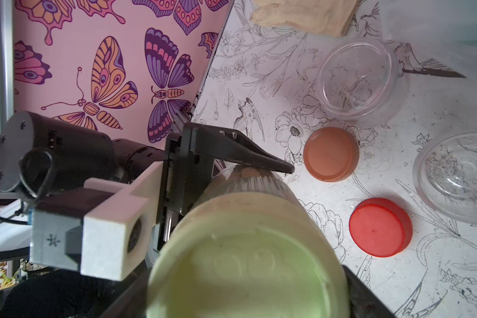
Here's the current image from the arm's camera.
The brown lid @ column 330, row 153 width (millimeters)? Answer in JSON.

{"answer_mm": 83}

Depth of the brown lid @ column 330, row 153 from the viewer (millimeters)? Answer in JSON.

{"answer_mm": 325}

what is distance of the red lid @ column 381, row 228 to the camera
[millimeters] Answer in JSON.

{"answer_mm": 267}

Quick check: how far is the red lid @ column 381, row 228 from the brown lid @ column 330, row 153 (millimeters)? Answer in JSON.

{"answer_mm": 116}

